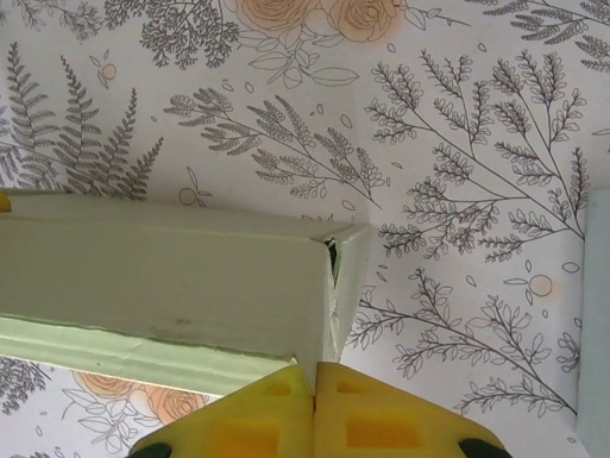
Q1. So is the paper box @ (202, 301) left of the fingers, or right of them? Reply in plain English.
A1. For the paper box @ (202, 301), it's left.

